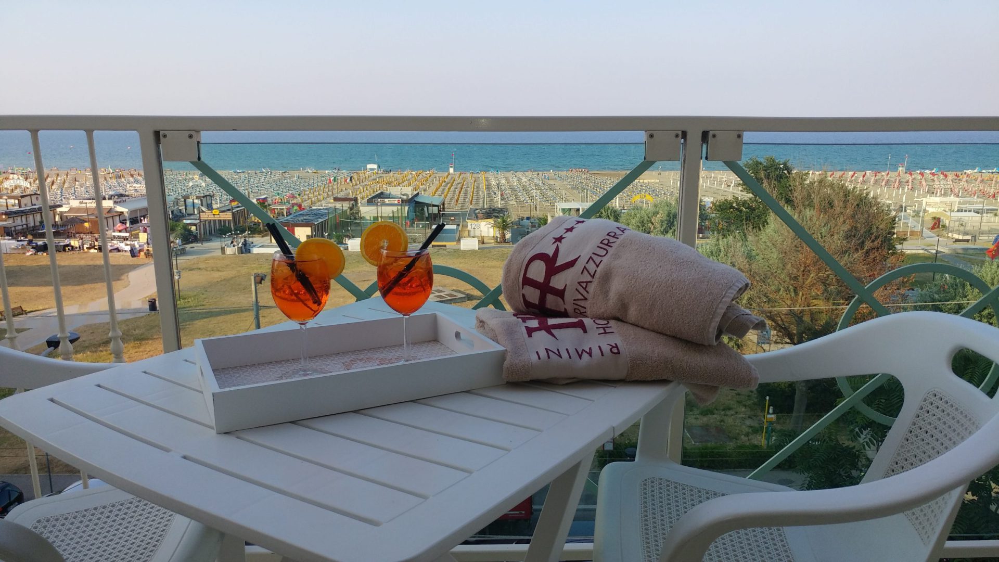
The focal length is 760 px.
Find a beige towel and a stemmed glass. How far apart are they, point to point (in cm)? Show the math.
Beige towel: at (610, 352), depth ≈ 109.7 cm
Stemmed glass: at (299, 298), depth ≈ 106.3 cm
Difference in the image plane ≈ 44.3 cm
Depth difference = 109.7 - 106.3 = 3.4 cm
Distance = √(difference in the image plane² + depth difference²) = √(44.3² + 3.4²) = 44.4 cm
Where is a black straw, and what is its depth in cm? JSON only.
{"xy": [292, 263], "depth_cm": 105.4}
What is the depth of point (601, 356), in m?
1.092
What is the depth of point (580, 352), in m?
1.095
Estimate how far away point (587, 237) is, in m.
1.280
